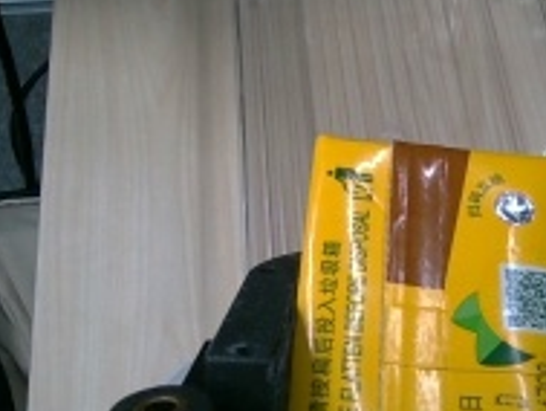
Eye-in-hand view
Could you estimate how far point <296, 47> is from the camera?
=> Roughly 405 millimetres from the viewpoint.
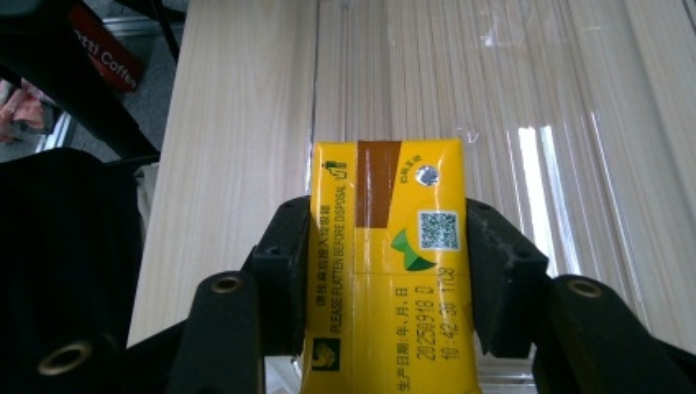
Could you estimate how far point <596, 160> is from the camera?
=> Roughly 204 millimetres from the viewpoint.
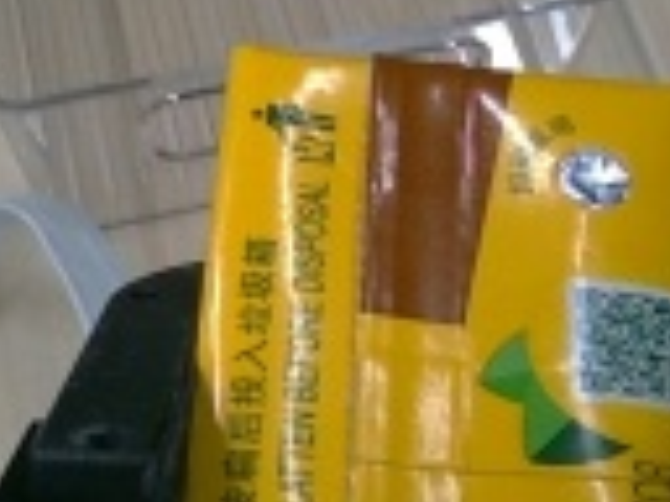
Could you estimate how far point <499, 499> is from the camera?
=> Roughly 69 millimetres from the viewpoint.
